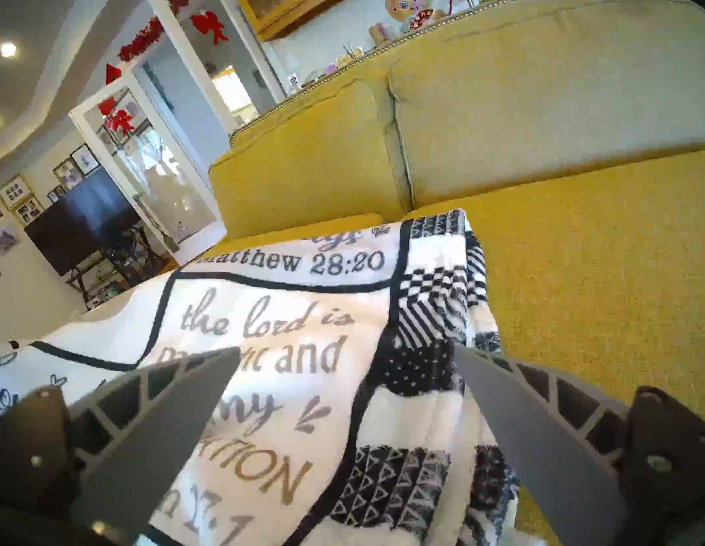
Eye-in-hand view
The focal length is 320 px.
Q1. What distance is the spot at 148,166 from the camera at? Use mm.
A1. about 3248 mm

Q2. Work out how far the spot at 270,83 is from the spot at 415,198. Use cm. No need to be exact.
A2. about 221 cm

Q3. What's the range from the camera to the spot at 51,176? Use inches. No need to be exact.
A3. about 144 in

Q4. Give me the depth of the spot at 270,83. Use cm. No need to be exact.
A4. about 231 cm

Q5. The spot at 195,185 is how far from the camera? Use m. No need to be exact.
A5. about 3.37 m

